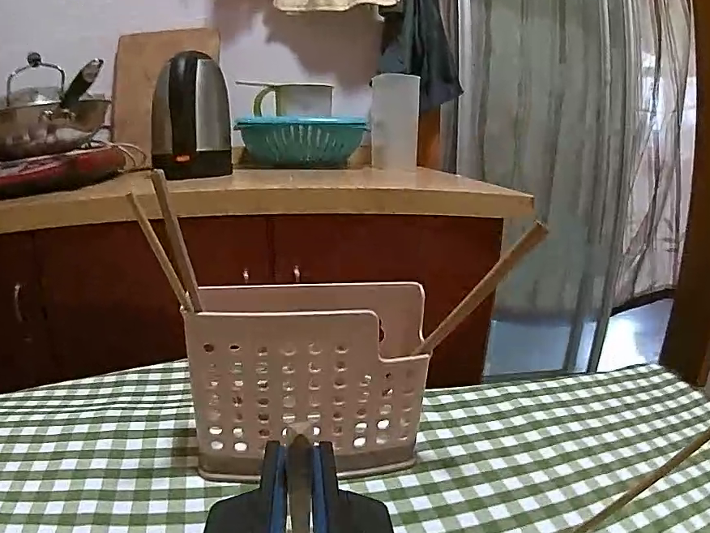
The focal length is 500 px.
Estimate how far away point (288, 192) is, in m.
0.680
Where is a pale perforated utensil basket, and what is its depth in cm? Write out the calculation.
Pixel: (284, 362)
Opposite edges: (192, 385), (425, 376)
Size in the image = √((425 − 192)² + (385 − 376)²) = 233 px
True size ≈ 17.8 cm
Depth = focal length × true size / size in the image = 500 × 17.8 / 233 = 38.2 cm
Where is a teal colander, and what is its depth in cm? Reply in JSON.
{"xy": [275, 138], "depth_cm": 94.1}
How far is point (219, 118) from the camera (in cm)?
82.3
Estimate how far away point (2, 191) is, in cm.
72.6
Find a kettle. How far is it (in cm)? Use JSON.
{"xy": [189, 101], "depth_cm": 75.7}
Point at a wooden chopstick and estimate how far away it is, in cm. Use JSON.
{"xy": [536, 234], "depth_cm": 30.3}
